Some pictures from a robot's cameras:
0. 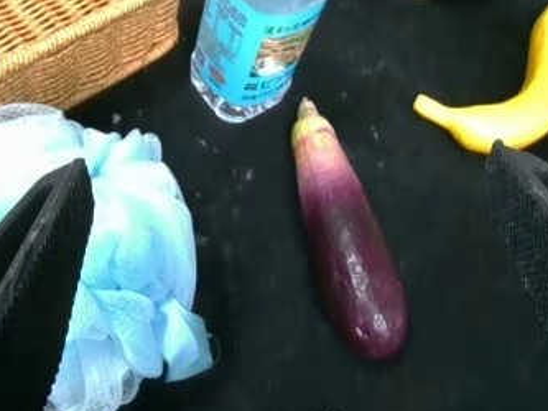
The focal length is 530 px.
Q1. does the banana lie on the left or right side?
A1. right

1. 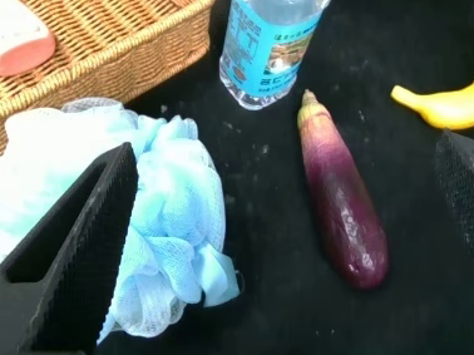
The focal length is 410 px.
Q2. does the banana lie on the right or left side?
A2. right

